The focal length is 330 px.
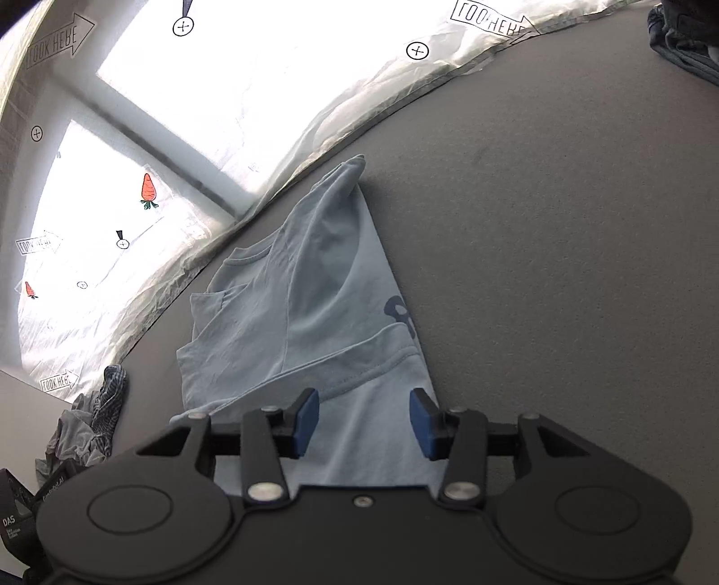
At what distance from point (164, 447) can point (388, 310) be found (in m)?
0.16

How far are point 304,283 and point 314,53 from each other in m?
0.31

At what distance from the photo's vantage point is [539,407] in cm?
14.8

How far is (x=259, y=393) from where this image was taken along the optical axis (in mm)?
194

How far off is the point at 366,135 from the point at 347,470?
1.310ft

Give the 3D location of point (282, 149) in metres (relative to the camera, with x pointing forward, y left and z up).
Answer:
(0.425, 0.120, 0.231)

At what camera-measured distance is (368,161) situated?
36.5cm

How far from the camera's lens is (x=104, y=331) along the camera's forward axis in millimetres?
678

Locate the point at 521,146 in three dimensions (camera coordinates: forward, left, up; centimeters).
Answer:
(23.3, -12.9, 13.8)

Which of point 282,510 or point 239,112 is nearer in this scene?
point 282,510

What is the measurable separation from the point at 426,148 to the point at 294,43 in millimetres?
221

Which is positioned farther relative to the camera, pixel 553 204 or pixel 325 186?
pixel 325 186

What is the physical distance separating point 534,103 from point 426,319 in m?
0.24

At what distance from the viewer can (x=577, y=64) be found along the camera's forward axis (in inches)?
9.17

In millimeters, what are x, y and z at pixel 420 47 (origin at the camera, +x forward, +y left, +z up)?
(342, -72, 355)

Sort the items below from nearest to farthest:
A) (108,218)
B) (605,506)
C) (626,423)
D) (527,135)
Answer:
(605,506)
(626,423)
(527,135)
(108,218)

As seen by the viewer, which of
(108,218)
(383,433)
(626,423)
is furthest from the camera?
(108,218)

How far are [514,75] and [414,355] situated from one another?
1.110 ft

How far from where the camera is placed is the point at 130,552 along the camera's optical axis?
33 millimetres

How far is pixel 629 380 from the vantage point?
0.405ft

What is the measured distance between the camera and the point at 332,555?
0.04m

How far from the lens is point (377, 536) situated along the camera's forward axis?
0.05 metres

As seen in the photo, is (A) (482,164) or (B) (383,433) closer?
(B) (383,433)
